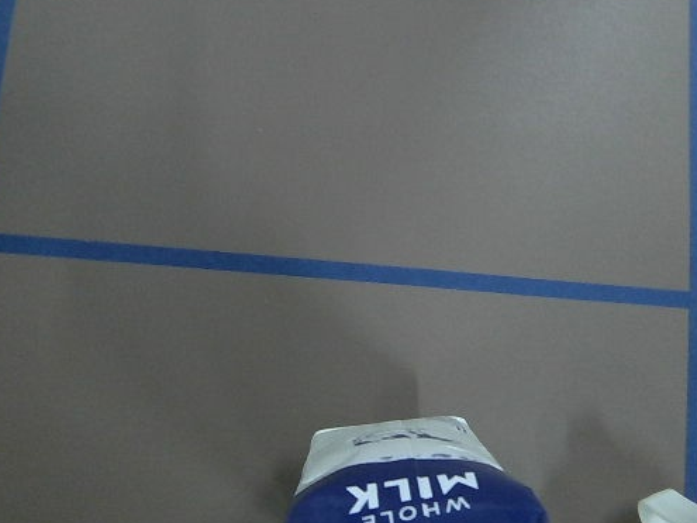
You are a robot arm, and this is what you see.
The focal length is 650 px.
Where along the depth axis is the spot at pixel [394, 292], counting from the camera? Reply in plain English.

Looking through the camera, the spot at pixel [394, 292] is about 35.6 cm away.

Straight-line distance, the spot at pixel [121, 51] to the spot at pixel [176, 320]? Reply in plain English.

A straight line from the spot at pixel [121, 51] to the spot at pixel [176, 320] would be 14.7 cm long.

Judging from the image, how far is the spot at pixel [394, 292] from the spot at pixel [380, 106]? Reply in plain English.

The 3D distance between the spot at pixel [394, 292] and the spot at pixel [380, 106] comes to 10.4 cm.

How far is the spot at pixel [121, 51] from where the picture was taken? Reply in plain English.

In camera coordinates, the spot at pixel [121, 51] has a depth of 35.8 cm.

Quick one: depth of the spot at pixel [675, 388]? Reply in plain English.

From the look of it, the spot at pixel [675, 388] is 36.2 cm from the camera.

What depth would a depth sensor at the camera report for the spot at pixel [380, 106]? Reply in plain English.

The estimated depth of the spot at pixel [380, 106] from the camera is 36.5 cm.

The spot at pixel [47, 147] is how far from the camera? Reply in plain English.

Relative to the camera, the spot at pixel [47, 147] sits at a depth of 35.0 cm.

